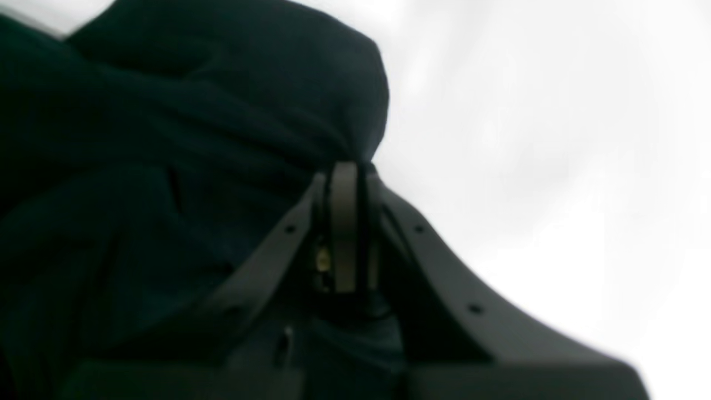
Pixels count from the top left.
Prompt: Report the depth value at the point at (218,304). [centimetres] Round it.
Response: Maybe 6 centimetres.

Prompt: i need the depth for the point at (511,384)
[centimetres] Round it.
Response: Around 4 centimetres.

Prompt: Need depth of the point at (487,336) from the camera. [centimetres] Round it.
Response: Somewhere near 5 centimetres.

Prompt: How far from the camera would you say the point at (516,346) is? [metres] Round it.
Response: Its depth is about 0.05 metres.

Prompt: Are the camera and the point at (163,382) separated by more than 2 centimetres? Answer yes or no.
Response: yes

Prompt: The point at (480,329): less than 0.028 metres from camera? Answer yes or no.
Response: no

